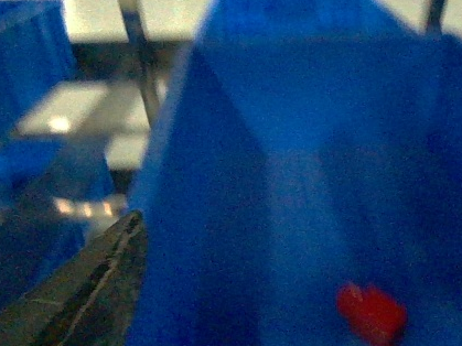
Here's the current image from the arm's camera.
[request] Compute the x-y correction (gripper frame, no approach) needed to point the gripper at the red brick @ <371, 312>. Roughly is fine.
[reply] right by 3 inches; down by 10 inches
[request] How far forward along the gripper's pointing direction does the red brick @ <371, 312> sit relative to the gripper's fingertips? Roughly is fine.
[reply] 7 inches
